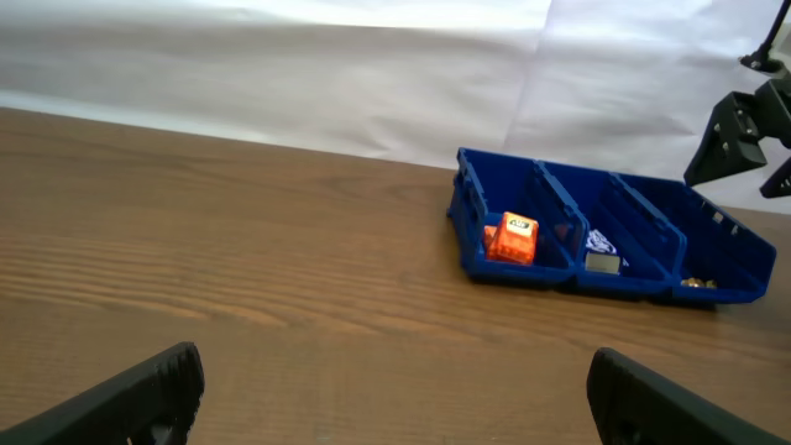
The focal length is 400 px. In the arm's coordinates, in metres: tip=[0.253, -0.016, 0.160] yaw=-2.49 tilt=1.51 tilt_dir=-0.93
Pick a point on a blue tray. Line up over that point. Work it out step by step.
Blue tray: at (680, 240)
Where the gripper would land: below the picture
Offset right in the picture ≈ 0.280 m
Offset up in the picture ≈ 0.270 m
Picture right, in the arm's axes = (cos(yaw), sin(yaw)) = (cos(-2.49), sin(-2.49)) = (-0.795, -0.606)
Picture up, in the arm's axes = (-sin(yaw), cos(yaw)) = (0.606, -0.795)
Move = offset right * picture right + offset up * picture up = 0.280 * (-0.795, -0.606) + 0.270 * (0.606, -0.795) = (-0.059, -0.384) m
Goal = tip + move = (0.253, -0.016) + (-0.059, -0.384) = (0.194, -0.400) m
Distance to move = sqrt((-0.059)^2 + (-0.384)^2) = 0.389 m
Lined up to begin with (within 0.02 m)? 0.389 >= 0.02, so no
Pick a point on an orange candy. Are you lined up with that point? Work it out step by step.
Orange candy: at (512, 247)
Where the gripper would land: below the picture
Offset right in the picture ≈ 0.126 m
Offset up in the picture ≈ 0.262 m
Picture right, in the arm's axes = (cos(yaw), sin(yaw)) = (cos(-2.49), sin(-2.49)) = (-0.795, -0.606)
Picture up, in the arm's axes = (-sin(yaw), cos(yaw)) = (0.606, -0.795)
Move = offset right * picture right + offset up * picture up = 0.126 * (-0.795, -0.606) + 0.262 * (0.606, -0.795) = (0.059, -0.285) m
Goal = tip + move = (0.253, -0.016) + (0.059, -0.285) = (0.312, -0.301) m
Distance to move = sqrt(0.059^2 + (-0.285)^2) = 0.291 m
Lined up (within 0.02 m)? 0.291 >= 0.02, so no
